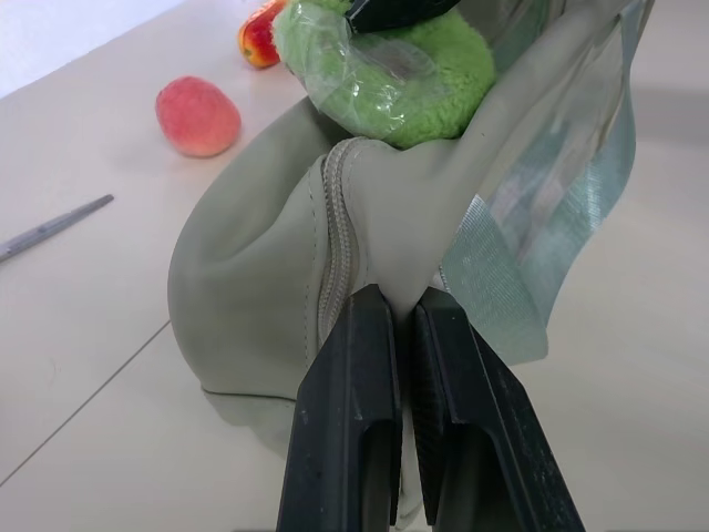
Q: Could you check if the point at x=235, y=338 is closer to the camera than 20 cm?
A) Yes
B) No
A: A
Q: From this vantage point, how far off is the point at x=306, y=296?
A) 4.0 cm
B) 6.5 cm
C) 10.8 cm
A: C
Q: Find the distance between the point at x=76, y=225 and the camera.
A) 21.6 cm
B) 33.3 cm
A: B
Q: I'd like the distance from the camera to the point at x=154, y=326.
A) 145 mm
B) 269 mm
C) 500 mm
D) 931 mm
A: B
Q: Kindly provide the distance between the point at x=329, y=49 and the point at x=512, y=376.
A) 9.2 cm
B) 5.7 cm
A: A
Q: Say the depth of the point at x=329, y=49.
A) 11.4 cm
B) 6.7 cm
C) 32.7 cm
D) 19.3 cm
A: A
